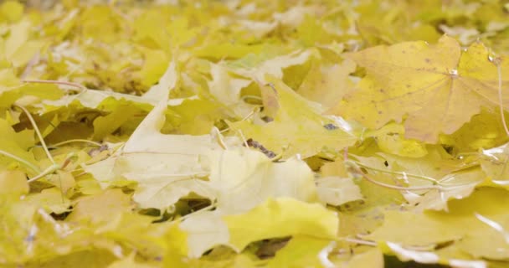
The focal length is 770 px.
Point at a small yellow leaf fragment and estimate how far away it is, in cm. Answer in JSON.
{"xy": [281, 222], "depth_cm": 43.8}
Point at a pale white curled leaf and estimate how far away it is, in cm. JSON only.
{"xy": [257, 179], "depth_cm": 47.0}
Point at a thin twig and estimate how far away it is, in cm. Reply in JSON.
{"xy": [57, 83], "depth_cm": 65.2}
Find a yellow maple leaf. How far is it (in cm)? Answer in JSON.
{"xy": [296, 127], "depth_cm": 56.1}
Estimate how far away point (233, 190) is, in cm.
47.1
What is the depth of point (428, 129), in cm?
52.0
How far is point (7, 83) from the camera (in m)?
0.622
